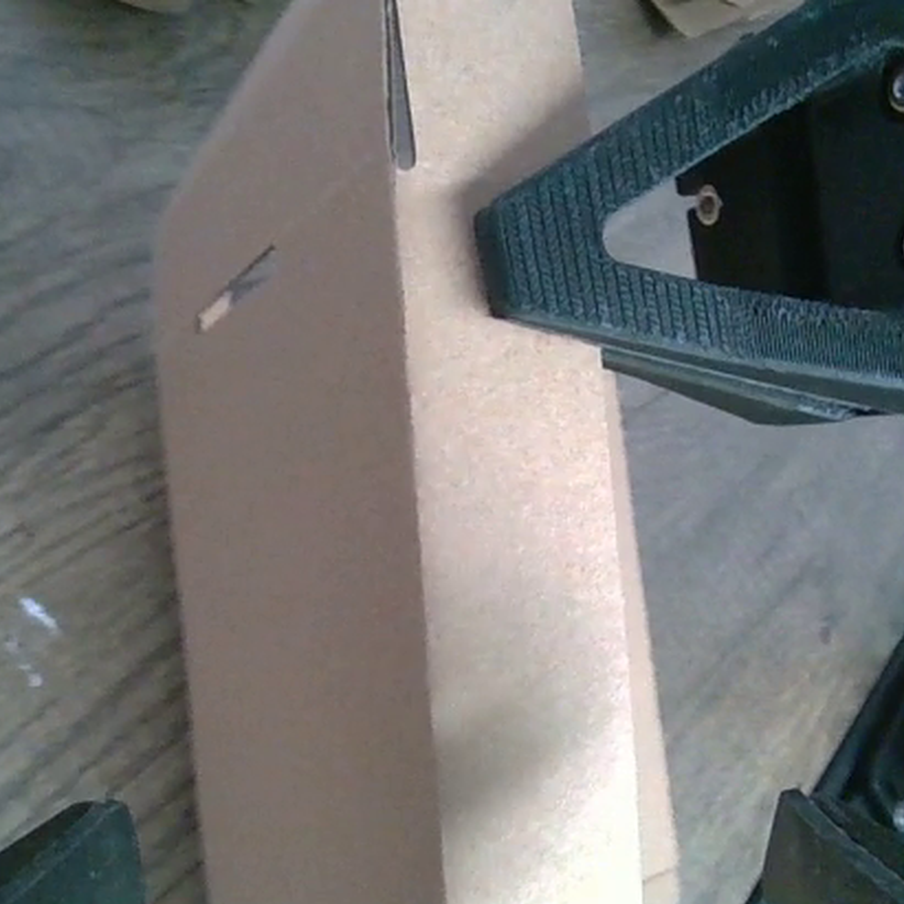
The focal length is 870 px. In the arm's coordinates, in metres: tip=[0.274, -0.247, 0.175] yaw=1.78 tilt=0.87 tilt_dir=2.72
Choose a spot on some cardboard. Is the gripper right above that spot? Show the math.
Cardboard: pixel (412, 610)
Where the gripper would land: (97, 788)
Error right in the image ≈ 0.001 m
Error up in the image ≈ 0.027 m
Image right, in the arm's axes = (cos(yaw), sin(yaw)) = (cos(1.78), sin(1.78)) = (-0.208, 0.978)
Image up, in the arm's axes = (-sin(yaw), cos(yaw)) = (-0.978, -0.208)
Move = error right · image right + error up · image up = 0.001 · (-0.208, 0.978) + 0.027 · (-0.978, -0.208) = (-0.027, -0.005) m
Goal = tip + move = (0.274, -0.247) + (-0.027, -0.005) = (0.247, -0.252) m
Distance to move = √((-0.027)² + (-0.005)²) = 0.027 m
Lined up (within 0.02 m)? 0.027 ≥ 0.02, so no
